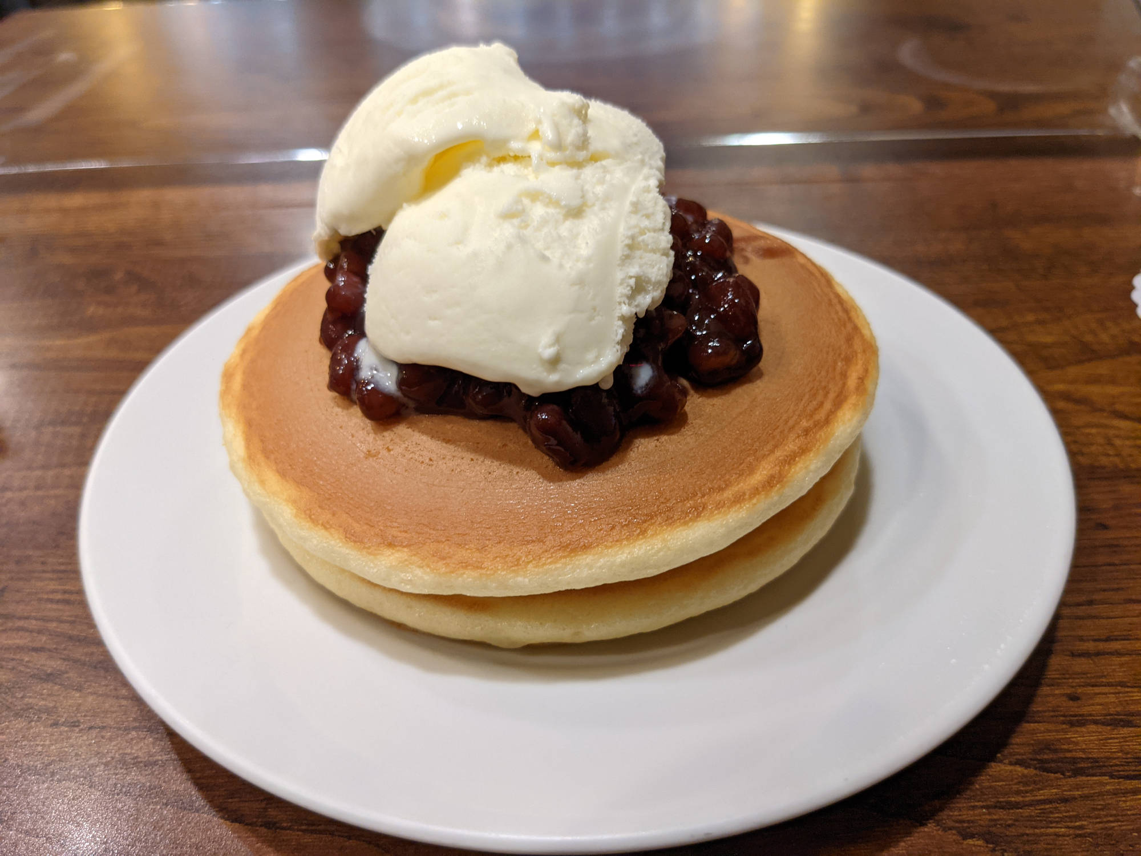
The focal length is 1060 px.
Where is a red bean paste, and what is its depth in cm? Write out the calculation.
Pixel: (584, 412)
Opposite edges: (331, 374), (755, 333)
Size in pixels = sqrt((755 - 331)**2 + (374 - 333)**2) = 426 px
True size ~ 8.6 cm
Depth = focal length * true size / size in pixels = 1060 * 8.6 / 426 = 21.4 cm
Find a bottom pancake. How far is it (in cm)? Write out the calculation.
Pixel: (610, 598)
Opposite edges: (323, 584), (834, 520)
Size in pixels = sqrt((834 - 323)**2 + (584 - 520)**2) = 515 px
True size ~ 10.1 cm
Depth = focal length * true size / size in pixels = 1060 * 10.1 / 515 = 20.8 cm
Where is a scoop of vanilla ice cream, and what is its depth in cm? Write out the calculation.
Pixel: (500, 219)
Opposite edges: (359, 106), (630, 328)
Size in pixels = sqrt((630 - 359)**2 + (328 - 106)**2) = 350 px
True size ~ 6.7 cm
Depth = focal length * true size / size in pixels = 1060 * 6.7 / 350 = 20.3 cm
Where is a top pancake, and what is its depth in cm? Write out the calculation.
Pixel: (518, 491)
Opposite edges: (244, 486), (865, 418)
Size in pixels = sqrt((865 - 244)**2 + (486 - 418)**2) = 625 px
True size ~ 12.4 cm
Depth = focal length * true size / size in pixels = 1060 * 12.4 / 625 = 21.0 cm
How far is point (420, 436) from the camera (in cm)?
21.7
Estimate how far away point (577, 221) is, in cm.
20.2
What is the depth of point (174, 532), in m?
0.233
